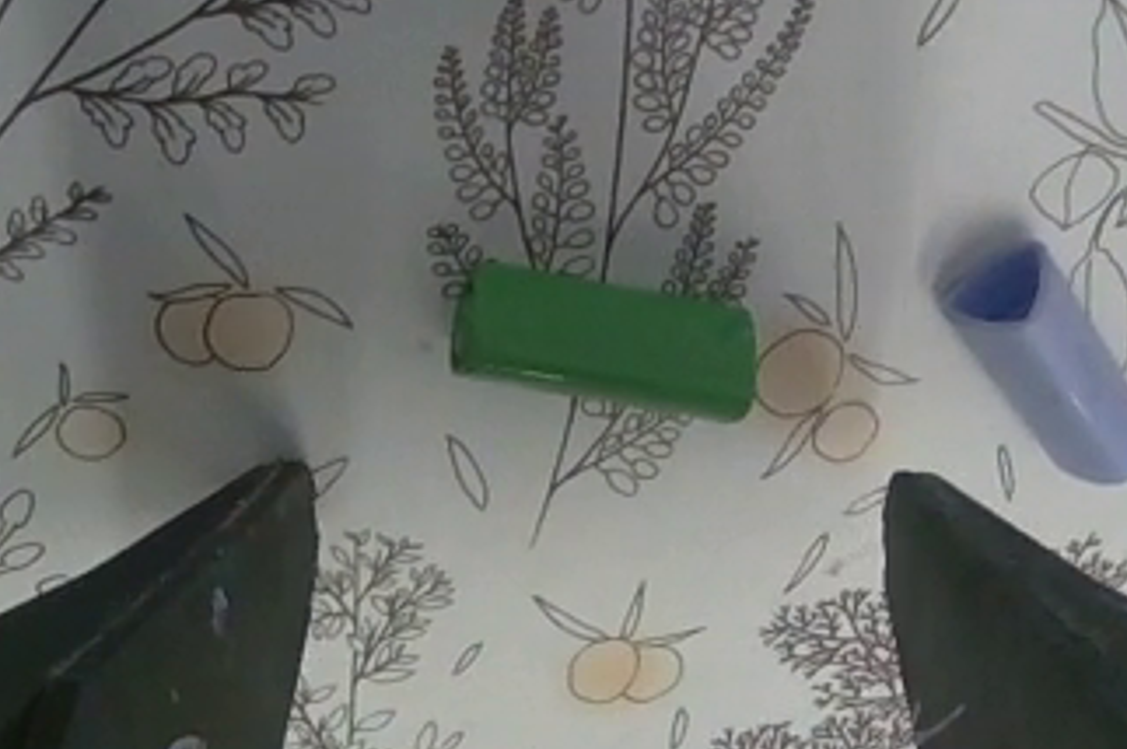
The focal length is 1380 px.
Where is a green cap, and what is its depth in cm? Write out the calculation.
Position in the image: (568, 334)
Edges: (455, 315), (755, 367)
Span in pixels = √((755 - 455)² + (367 - 315)²) = 304 px
Actual span ≈ 3.1 cm
Depth = focal length × actual span / span in pixels = 1380 × 3.1 / 304 = 14.1 cm
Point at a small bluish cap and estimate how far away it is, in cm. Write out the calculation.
Position in the image: (1009, 306)
Edges: (1010, 401), (1101, 341)
Span in pixels = √((1101 - 1010)² + (401 - 341)²) = 109 px
Actual span ≈ 1.2 cm
Depth = focal length × actual span / span in pixels = 1380 × 1.2 / 109 = 15.2 cm
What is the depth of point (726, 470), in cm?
16.0
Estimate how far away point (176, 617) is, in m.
0.105
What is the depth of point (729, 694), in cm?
18.0
